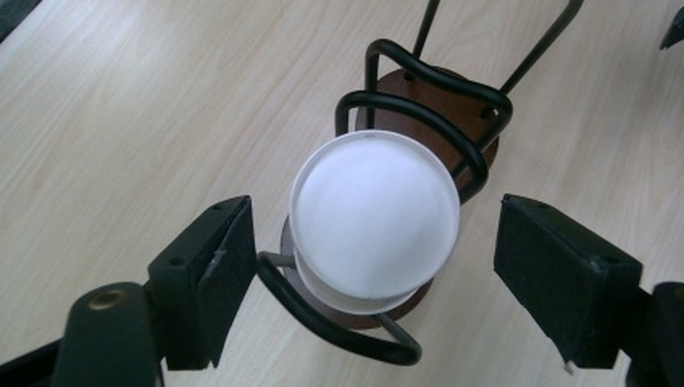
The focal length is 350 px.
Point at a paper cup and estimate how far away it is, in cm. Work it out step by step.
Pixel: (376, 203)
Edges: (291, 222), (457, 222)
Span in pixels = 457 - 291 = 166 px
Real span ~ 5.6 cm
Distance from the camera = focal length * real span / span in pixels = 350 * 5.6 / 166 = 11.8 cm
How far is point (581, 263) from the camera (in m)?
0.067
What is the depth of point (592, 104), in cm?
27.4
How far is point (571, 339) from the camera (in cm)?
7.0
